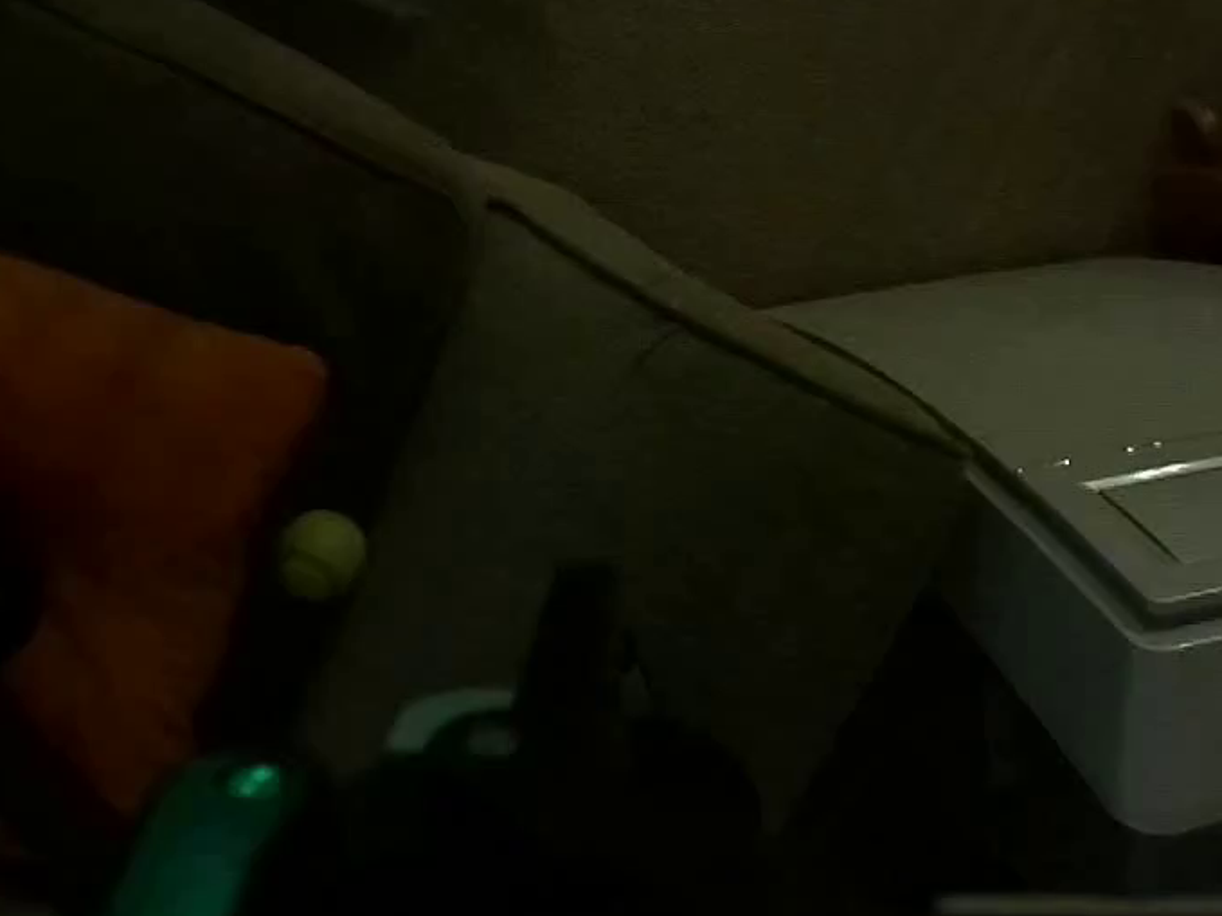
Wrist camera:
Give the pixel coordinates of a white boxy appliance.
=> <1125, 630>
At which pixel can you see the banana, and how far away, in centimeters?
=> Banana not found.
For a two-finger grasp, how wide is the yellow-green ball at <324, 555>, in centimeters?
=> 5.8
